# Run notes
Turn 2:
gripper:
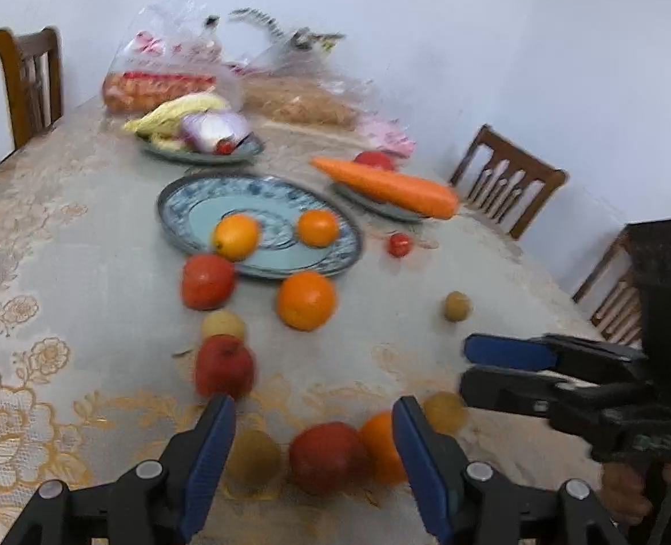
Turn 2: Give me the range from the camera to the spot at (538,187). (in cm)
around 106.5 centimetres
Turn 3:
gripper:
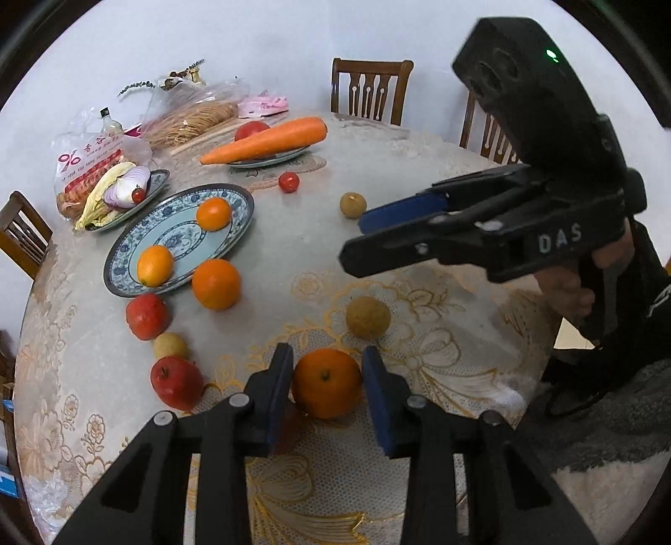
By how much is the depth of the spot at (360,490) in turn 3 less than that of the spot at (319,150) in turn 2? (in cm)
50.7 centimetres
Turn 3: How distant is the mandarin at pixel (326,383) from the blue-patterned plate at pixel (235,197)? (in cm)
around 22.7 centimetres
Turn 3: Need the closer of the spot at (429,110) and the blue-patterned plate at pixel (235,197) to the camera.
the blue-patterned plate at pixel (235,197)
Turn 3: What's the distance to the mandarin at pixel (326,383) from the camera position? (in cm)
around 10.8 centimetres
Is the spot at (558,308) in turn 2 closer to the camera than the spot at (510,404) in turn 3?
no
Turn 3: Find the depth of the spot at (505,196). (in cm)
around 8.3 centimetres
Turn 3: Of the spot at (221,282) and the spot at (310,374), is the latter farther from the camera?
no
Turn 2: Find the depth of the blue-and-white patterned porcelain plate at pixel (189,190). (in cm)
around 29.2 centimetres
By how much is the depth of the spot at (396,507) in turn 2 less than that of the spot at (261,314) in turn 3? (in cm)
3.6 centimetres
